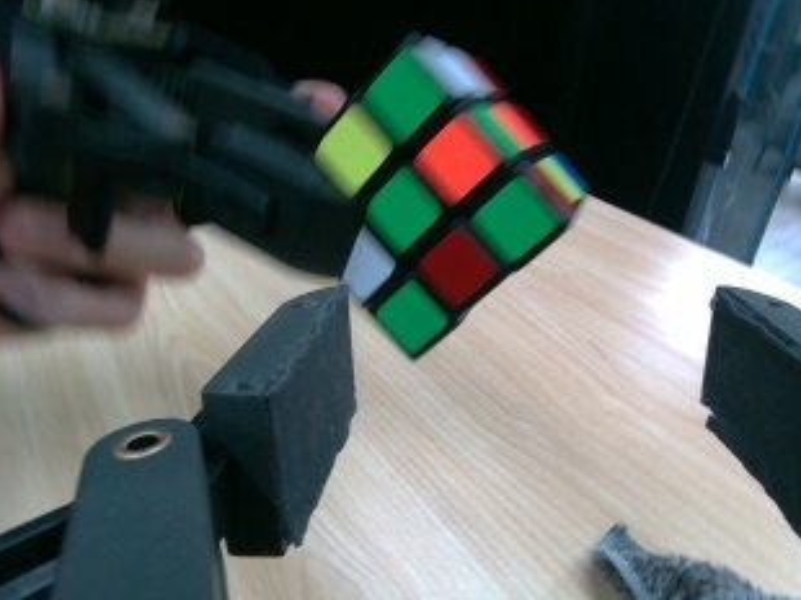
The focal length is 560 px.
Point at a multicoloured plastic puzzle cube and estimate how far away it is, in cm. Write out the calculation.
Location: (450, 166)
Edge pixels: (349, 104), (504, 275)
Apparent size = √((504 − 349)² + (275 − 104)²) = 231 px
True size ≈ 5.4 cm
Depth = focal length × true size ÷ apparent size = 560 × 5.4 ÷ 231 = 13.1 cm
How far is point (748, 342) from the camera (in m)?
0.085
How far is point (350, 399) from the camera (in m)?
0.095
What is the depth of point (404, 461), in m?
0.270
